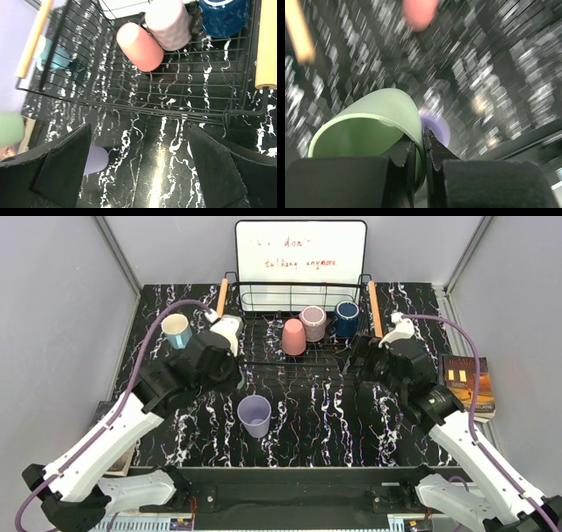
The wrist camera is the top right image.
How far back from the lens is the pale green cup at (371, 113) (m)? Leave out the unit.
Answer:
0.11
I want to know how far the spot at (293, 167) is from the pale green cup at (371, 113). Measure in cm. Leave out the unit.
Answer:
7
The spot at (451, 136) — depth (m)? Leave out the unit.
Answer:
0.43
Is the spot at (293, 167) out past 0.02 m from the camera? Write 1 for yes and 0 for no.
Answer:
1
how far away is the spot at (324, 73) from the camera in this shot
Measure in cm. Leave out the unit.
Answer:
39
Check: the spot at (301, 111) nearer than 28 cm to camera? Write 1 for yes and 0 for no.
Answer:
0
